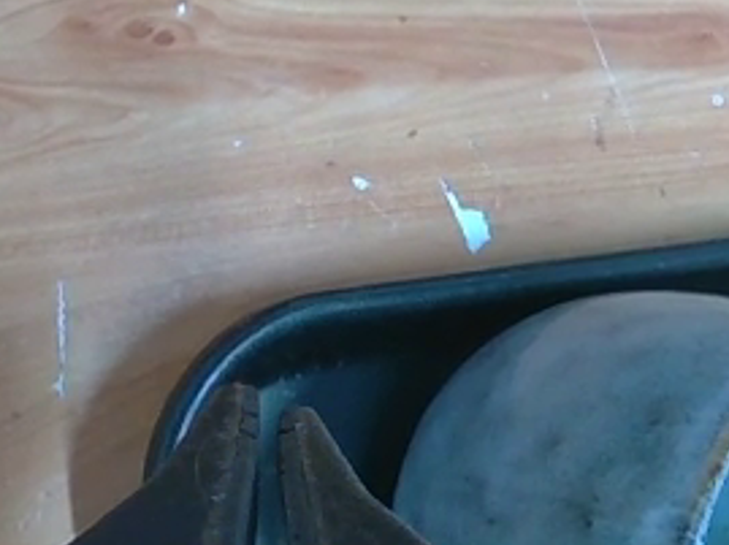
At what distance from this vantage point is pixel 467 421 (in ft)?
0.61

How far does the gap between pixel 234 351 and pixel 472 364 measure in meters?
0.05

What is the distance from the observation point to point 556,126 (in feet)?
0.82

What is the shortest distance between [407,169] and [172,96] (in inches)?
2.13

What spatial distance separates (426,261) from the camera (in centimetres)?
23.2

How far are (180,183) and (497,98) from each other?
7.8 centimetres

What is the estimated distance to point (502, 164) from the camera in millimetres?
242

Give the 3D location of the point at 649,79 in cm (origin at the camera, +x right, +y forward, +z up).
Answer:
(6.8, 26.3, 4.6)

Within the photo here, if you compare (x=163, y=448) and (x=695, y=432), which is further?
(x=163, y=448)

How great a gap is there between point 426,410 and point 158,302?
56 millimetres

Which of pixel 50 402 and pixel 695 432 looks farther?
pixel 50 402

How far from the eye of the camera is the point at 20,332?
0.625 feet

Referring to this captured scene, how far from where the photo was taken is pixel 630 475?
0.512 feet

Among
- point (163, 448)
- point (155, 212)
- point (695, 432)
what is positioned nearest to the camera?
point (695, 432)

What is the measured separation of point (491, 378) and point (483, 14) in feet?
0.30

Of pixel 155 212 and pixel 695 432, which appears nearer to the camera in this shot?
pixel 695 432

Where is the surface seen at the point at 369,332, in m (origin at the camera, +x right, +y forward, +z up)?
(0.001, 0.207, -0.012)

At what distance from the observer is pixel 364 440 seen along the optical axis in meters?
0.22

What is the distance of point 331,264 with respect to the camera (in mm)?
221

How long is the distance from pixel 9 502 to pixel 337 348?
69 mm

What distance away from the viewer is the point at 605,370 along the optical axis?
17.4 centimetres

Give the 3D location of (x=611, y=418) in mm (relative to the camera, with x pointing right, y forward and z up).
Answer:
(37, 165, -22)

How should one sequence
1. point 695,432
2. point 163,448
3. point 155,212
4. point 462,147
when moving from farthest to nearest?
point 462,147 > point 155,212 > point 163,448 > point 695,432
